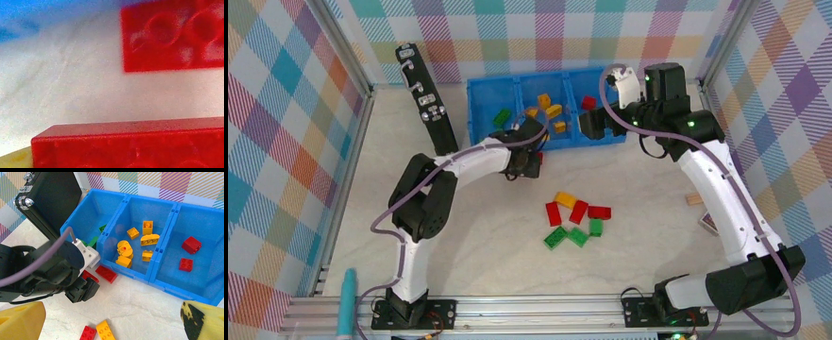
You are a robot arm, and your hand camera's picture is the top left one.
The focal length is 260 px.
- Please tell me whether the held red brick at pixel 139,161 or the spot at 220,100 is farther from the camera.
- The spot at 220,100.
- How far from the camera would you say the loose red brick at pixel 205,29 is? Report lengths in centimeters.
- 9.3 centimeters.
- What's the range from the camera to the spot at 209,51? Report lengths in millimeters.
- 94 millimeters.
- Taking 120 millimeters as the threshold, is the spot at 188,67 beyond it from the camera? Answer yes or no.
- No.
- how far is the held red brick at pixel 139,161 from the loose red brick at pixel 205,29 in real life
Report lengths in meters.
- 0.053 meters.
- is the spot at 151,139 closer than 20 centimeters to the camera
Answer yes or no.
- Yes.
